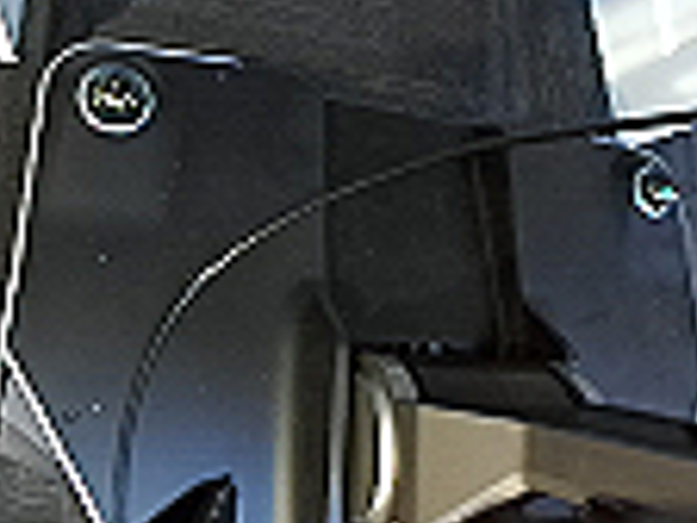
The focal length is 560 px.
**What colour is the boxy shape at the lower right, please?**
It is beige or tan.

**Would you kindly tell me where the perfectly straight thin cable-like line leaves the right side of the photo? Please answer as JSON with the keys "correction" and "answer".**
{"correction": "The thin cable-like line is curved, not perfectly straight.", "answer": "It leaves the right side near the top."}

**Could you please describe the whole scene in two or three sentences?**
This is a blurry close-up of dark, smooth panels with round, shiny fittings near the top left and at the right. A thin cable-like line curves across the panels from the lower left to the upper right. A boxy, tan-coloured shape is partly visible at the lower right, and there is a bright patch in the top right corner.

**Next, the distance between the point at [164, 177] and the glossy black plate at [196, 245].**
~6 cm

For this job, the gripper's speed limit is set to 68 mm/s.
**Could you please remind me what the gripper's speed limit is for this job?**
68 mm/s.

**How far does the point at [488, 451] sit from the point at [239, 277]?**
~22 cm

